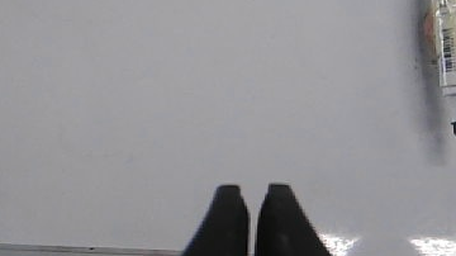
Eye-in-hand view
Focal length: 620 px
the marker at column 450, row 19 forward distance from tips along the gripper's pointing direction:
22.1 cm
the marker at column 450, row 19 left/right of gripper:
right
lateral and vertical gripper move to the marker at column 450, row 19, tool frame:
right by 10.8 cm, then down by 2.9 cm
